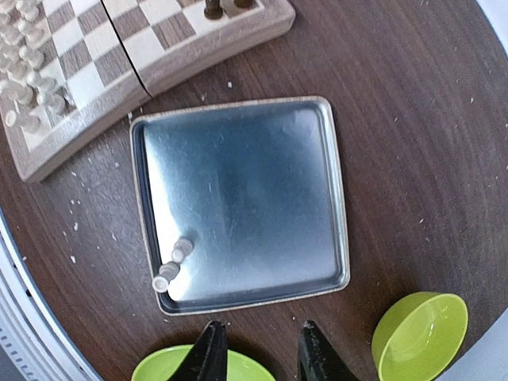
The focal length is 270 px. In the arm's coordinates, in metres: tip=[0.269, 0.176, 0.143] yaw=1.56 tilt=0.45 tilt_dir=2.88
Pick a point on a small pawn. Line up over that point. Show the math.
Small pawn: at (53, 101)
Spot straight below the gripper: (242, 256)
Gap right in the image ≈ -0.154 m
Gap up in the image ≈ 0.128 m
Image right, in the arm's axes = (cos(yaw), sin(yaw)) = (cos(1.56), sin(1.56)) = (0.011, 1.000)
Image up, in the arm's axes = (-sin(yaw), cos(yaw)) = (-1.000, 0.011)
Move = gap right · image right + gap up · image up = -0.154 · (0.011, 1.000) + 0.128 · (-1.000, 0.011) = (-0.130, -0.153) m
Target = tip + move = (0.269, 0.176) + (-0.130, -0.153) = (0.139, 0.023) m
Distance to move = √((-0.130)² + (-0.153)²) = 0.201 m
Lined up already (within 0.02 m)? 0.201 ≥ 0.02, so no
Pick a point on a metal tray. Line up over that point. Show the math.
Metal tray: at (240, 178)
Spot straight below the gripper: (242, 256)
Gap right in the image ≈ -0.001 m
Gap up in the image ≈ 0.065 m
Image right, in the arm's axes = (cos(yaw), sin(yaw)) = (cos(1.56), sin(1.56)) = (0.011, 1.000)
Image up, in the arm's axes = (-sin(yaw), cos(yaw)) = (-1.000, 0.011)
Move = gap right · image right + gap up · image up = -0.001 · (0.011, 1.000) + 0.065 · (-1.000, 0.011) = (-0.065, 0.000) m
Target = tip + move = (0.269, 0.176) + (-0.065, 0.000) = (0.204, 0.176) m
Distance to move = √((-0.065)² + 0.000²) = 0.065 m
Lined up already (within 0.02 m)? 0.065 ≥ 0.02, so no
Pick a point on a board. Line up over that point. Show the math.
Board: at (115, 53)
Spot straight below the gripper: (242, 256)
Gap right in the image ≈ -0.107 m
Gap up in the image ≈ 0.170 m
Image right, in the arm's axes = (cos(yaw), sin(yaw)) = (cos(1.56), sin(1.56)) = (0.011, 1.000)
Image up, in the arm's axes = (-sin(yaw), cos(yaw)) = (-1.000, 0.011)
Move = gap right · image right + gap up · image up = -0.107 · (0.011, 1.000) + 0.170 · (-1.000, 0.011) = (-0.171, -0.105) m
Target = tip + move = (0.269, 0.176) + (-0.171, -0.105) = (0.098, 0.071) m
Distance to move = √((-0.171)² + (-0.105)²) = 0.201 m
Lined up already (within 0.02 m)? 0.201 ≥ 0.02, so no
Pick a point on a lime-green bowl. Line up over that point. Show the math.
Lime-green bowl: at (418, 336)
Spot straight below the gripper: (242, 256)
Gap right in the image ≈ 0.190 m
Gap up in the image ≈ -0.111 m
Image right, in the arm's axes = (cos(yaw), sin(yaw)) = (cos(1.56), sin(1.56)) = (0.011, 1.000)
Image up, in the arm's axes = (-sin(yaw), cos(yaw)) = (-1.000, 0.011)
Move = gap right · image right + gap up · image up = 0.190 · (0.011, 1.000) + (-0.111) · (-1.000, 0.011) = (0.113, 0.189) m
Target = tip + move = (0.269, 0.176) + (0.113, 0.189) = (0.382, 0.365) m
Distance to move = √(0.113² + 0.189²) = 0.220 m
Lined up already (within 0.02 m)? 0.220 ≥ 0.02, so no
